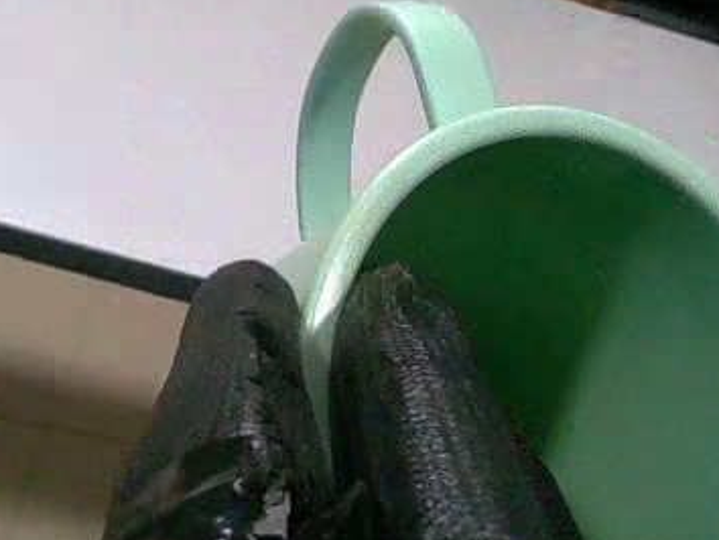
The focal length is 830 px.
**How far is the pale green mug at column 575, row 427 from where the picture was taken? Answer in centimetres. Just the number.**
13.9

**How far is pixel column 380, row 496 from where the picture was taken? Answer in centimetres. Just the number.**
6.5

**How far is pixel column 63, row 228 from where the picture was taken? Answer in centimetres. Just the number.**
31.6

**How far is pixel column 474, row 405 from where the picture was taken? Answer in centimetres. Just the number.**
7.0

**How far is pixel column 529, row 455 from where the picture was taken? Answer in centimetres. Just the number.**
6.9

**How far is pixel column 332, row 167 from where the picture was taken? Answer in centimetres. Just the number.**
14.6

**Any idea how far pixel column 529, row 455 is from the pale green mug at column 575, row 427? Answer in centimetres. Just the number.**
7.3

